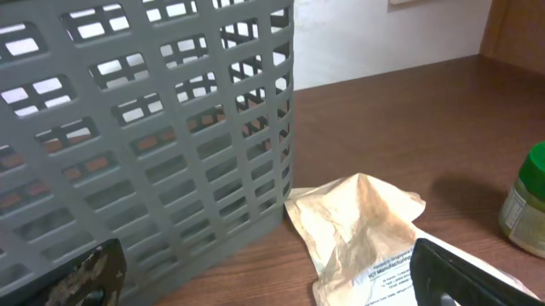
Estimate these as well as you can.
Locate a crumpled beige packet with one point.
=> (358, 229)
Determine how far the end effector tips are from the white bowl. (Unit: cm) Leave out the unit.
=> not found
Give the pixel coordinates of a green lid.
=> (535, 172)
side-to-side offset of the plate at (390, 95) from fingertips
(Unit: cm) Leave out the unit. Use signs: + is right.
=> can't see any plate
